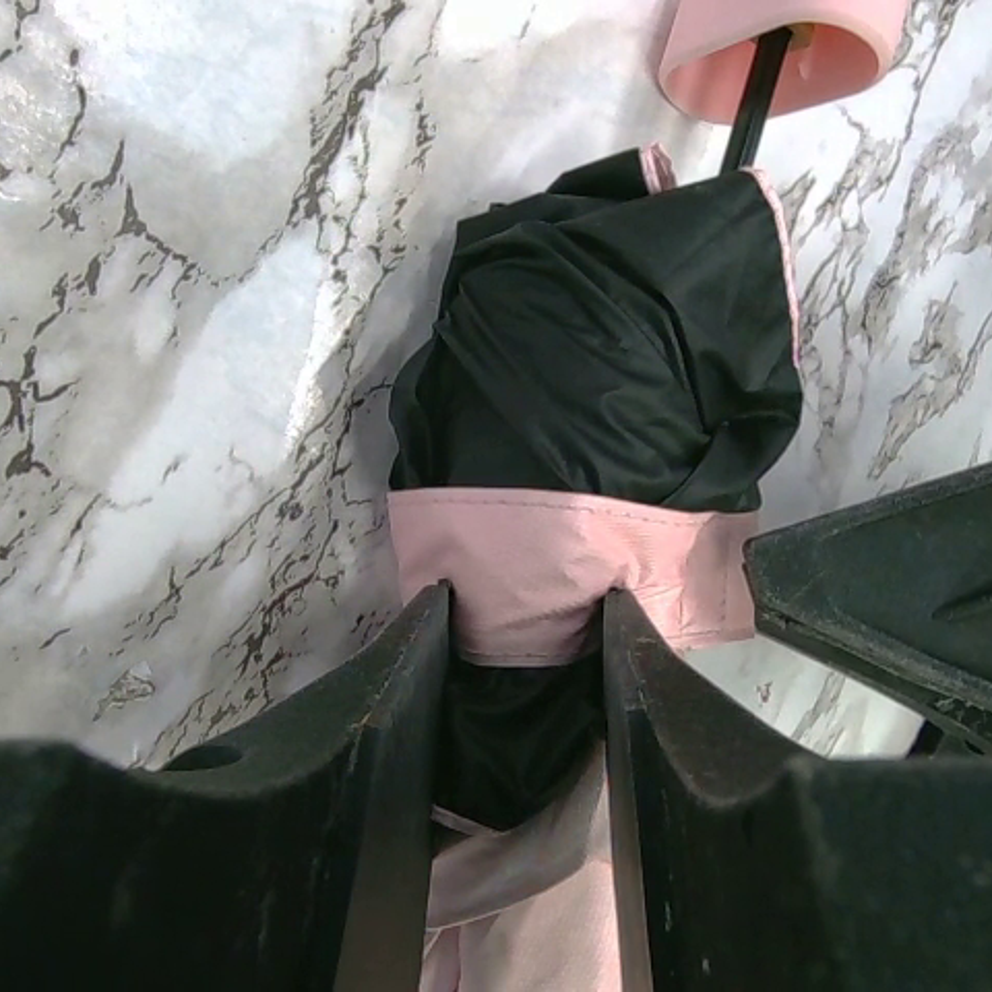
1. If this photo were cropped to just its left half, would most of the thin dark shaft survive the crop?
no
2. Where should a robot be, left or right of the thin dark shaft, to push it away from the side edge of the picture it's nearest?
right
